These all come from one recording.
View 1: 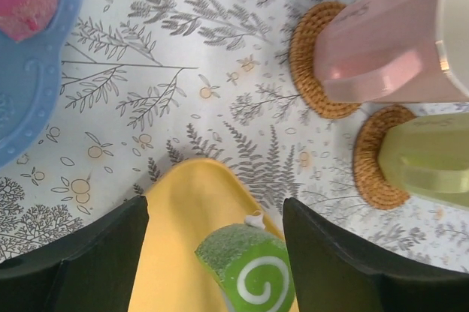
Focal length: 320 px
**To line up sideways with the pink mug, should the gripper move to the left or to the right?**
right

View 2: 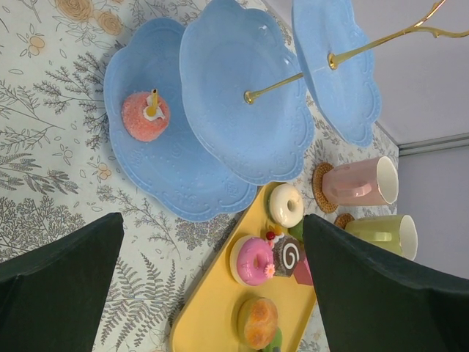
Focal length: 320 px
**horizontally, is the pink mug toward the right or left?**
right

